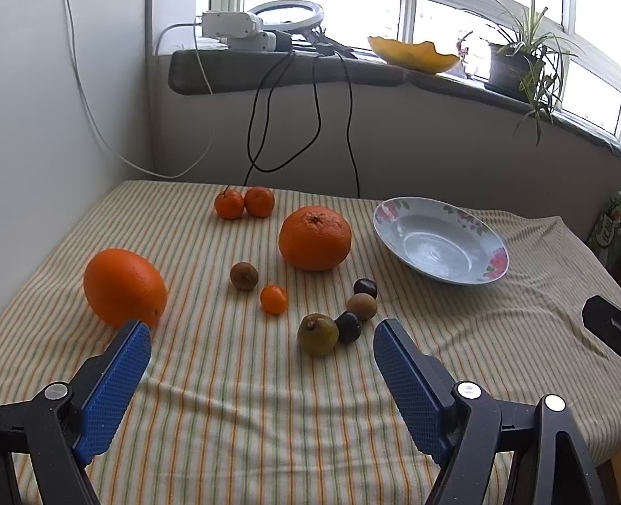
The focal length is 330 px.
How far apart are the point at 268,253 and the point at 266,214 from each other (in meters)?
0.072

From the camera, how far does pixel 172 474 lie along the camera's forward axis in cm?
15.6

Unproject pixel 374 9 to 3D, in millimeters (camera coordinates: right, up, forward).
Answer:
(295, 950, 1049)

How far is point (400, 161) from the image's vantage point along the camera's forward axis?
0.610 meters

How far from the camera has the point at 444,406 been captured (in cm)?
7.2

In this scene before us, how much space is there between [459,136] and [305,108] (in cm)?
31.1

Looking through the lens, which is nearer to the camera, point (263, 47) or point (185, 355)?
point (185, 355)

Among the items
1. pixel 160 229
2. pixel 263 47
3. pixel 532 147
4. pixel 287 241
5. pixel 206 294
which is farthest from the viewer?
pixel 532 147

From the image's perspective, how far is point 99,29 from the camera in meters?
0.305

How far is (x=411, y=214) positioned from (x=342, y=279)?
156mm

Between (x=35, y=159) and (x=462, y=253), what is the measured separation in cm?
51.6

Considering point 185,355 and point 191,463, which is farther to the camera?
point 185,355

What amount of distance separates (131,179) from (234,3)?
0.945 metres

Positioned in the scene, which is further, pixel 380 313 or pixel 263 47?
pixel 263 47

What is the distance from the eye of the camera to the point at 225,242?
362mm

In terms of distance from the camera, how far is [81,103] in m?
0.318

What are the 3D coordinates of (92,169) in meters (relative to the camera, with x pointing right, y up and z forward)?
(-0.298, 0.114, 0.376)

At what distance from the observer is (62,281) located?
0.880 ft

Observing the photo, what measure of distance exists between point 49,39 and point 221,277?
13.15 inches

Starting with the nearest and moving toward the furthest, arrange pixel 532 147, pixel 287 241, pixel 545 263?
1. pixel 287 241
2. pixel 545 263
3. pixel 532 147

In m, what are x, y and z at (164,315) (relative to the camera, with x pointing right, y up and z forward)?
(-0.124, -0.056, 0.263)

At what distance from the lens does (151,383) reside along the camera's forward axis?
0.202 m

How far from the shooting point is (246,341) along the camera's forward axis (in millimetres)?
256
